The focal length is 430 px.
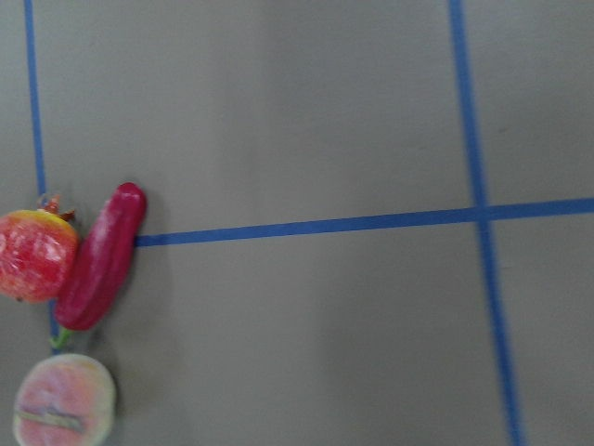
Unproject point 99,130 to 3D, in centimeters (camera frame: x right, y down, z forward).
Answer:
(-18.5, -8.5, 40.1)

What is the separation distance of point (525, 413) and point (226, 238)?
254mm

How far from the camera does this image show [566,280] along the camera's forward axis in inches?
11.21

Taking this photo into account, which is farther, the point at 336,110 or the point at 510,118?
the point at 336,110

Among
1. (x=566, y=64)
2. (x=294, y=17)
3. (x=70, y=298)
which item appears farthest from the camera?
(x=70, y=298)

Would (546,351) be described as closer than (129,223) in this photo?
Yes

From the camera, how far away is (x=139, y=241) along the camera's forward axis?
387 millimetres

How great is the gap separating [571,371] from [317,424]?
0.604 ft

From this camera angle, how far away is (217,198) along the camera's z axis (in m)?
0.36

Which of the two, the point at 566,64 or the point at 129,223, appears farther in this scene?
the point at 129,223

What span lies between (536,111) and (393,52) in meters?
0.11

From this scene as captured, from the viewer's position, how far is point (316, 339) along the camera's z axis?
33.7 cm

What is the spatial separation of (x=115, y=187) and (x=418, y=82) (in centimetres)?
27.8

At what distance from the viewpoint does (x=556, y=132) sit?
28.7 cm

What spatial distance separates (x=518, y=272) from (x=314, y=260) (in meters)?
0.14

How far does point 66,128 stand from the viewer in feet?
1.36

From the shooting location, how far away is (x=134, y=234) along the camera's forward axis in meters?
0.38

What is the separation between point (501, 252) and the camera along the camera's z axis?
0.974 ft

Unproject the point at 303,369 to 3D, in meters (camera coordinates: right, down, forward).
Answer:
(0.005, 0.117, 0.340)

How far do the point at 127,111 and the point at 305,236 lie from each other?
203 millimetres

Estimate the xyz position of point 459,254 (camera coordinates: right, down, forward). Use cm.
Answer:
(11.6, 2.3, 30.5)

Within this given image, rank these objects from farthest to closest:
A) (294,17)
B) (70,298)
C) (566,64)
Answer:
1. (70,298)
2. (294,17)
3. (566,64)

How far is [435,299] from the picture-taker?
0.31 meters
